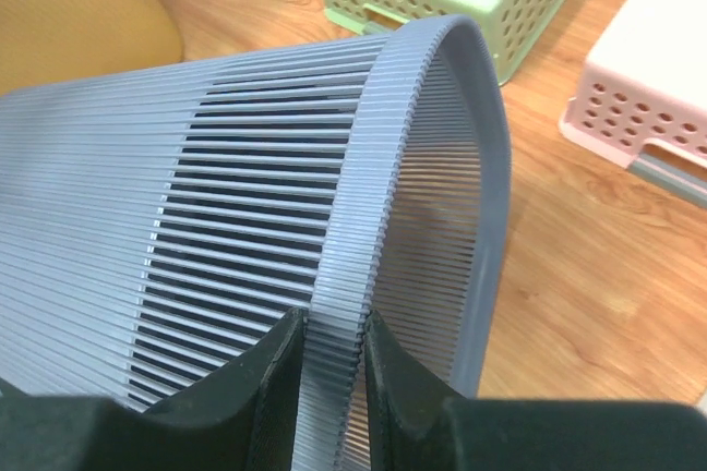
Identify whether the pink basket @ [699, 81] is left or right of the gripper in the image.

right

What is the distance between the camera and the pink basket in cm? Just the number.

26.9

